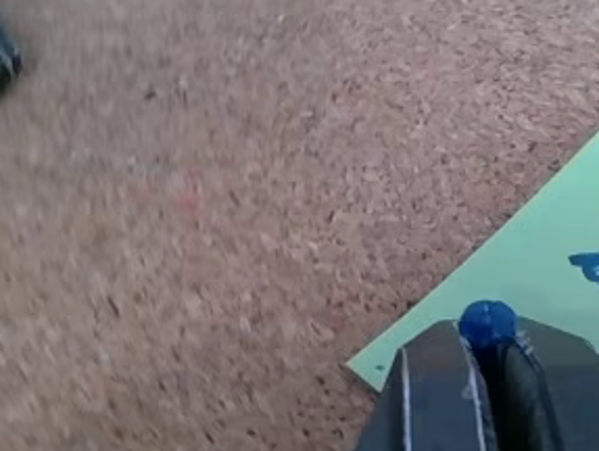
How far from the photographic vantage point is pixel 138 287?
0.123m

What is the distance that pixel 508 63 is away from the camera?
0.145 meters

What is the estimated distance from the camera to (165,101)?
0.496ft

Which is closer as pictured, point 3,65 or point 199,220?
point 199,220

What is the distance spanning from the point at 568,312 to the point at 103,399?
63 millimetres

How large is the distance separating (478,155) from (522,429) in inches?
2.41

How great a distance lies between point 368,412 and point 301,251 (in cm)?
2.9

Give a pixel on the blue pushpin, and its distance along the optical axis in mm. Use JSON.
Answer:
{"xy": [485, 324], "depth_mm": 100}

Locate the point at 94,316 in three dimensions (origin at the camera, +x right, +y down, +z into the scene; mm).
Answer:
(-29, 13, 120)

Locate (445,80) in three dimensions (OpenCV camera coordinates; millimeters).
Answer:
(25, -25, 144)

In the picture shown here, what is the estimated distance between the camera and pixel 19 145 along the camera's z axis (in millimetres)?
149

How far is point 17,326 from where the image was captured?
0.121 meters

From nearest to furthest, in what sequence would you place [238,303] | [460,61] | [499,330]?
[499,330]
[238,303]
[460,61]

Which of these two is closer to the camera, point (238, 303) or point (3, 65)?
point (238, 303)

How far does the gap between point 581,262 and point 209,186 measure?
0.059m

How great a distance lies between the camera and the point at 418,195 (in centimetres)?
12.7

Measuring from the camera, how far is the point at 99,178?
0.140 m

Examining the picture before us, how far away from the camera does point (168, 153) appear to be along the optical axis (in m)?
0.142
